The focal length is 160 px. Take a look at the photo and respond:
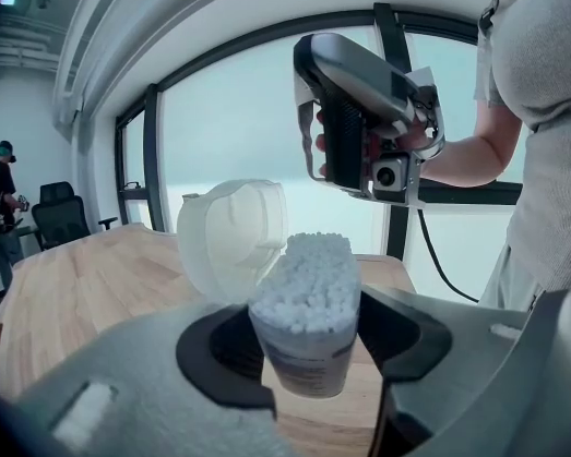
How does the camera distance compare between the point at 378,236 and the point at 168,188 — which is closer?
the point at 378,236

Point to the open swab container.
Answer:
[308,312]

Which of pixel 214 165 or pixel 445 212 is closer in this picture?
pixel 445 212

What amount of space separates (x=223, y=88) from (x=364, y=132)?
3.535ft

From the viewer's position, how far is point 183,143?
3.240 ft

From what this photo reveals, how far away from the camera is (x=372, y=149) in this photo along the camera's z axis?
13.6 cm

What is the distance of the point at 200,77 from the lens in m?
0.79

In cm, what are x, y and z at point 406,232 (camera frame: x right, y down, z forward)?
(55.4, 3.5, 63.9)

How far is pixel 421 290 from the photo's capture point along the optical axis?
2.270 ft

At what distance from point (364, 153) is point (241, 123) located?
2.902ft

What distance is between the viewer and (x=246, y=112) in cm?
76.1

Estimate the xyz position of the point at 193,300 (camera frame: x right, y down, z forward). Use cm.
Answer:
(-18.4, 14.5, 30.9)

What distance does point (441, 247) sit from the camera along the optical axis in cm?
59.4

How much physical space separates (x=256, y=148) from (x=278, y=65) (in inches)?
18.42

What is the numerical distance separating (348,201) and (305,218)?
0.24 m

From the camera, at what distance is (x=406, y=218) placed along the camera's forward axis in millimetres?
567

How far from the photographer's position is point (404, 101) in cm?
7.3
